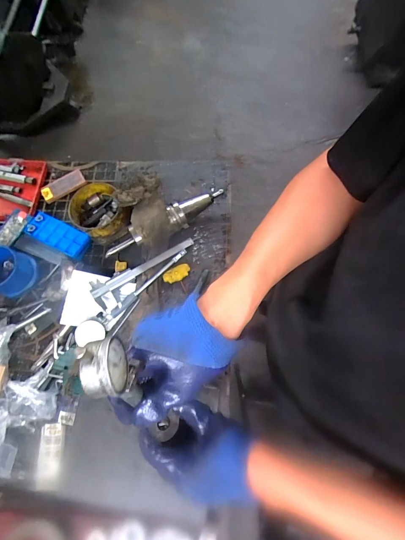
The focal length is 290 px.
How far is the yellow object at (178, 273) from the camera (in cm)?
60.1
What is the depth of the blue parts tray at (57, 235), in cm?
62.4
